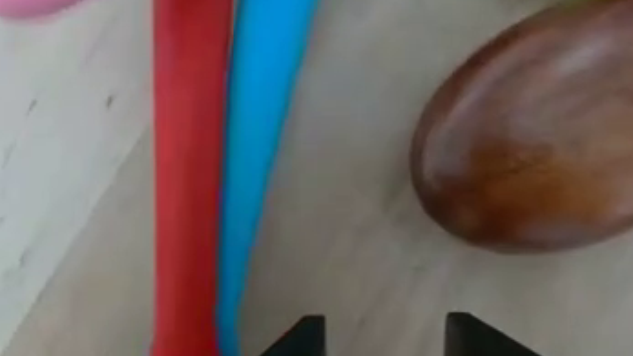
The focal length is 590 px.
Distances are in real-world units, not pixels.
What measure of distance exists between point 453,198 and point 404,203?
1.8 cm

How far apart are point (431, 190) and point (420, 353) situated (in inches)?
1.41

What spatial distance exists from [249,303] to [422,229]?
3.7cm

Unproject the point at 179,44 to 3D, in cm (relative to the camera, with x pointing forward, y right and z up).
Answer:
(10.0, -2.2, 2.2)

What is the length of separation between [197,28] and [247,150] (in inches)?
0.85

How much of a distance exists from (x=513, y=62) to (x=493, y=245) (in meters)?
0.03

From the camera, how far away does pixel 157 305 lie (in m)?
0.10

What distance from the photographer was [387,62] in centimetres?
11.7

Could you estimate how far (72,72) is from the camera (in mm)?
114

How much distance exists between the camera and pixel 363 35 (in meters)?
0.12

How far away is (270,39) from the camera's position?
0.339ft

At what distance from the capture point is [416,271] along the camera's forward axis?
0.12 metres

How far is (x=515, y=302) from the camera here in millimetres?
117

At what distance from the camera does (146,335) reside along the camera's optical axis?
0.11 metres

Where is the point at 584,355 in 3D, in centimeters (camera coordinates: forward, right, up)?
(11.7, 5.5, -3.6)

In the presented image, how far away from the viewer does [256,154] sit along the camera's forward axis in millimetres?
105

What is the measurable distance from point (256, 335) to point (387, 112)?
5.0 cm

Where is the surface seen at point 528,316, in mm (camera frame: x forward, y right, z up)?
(117, 43, -28)
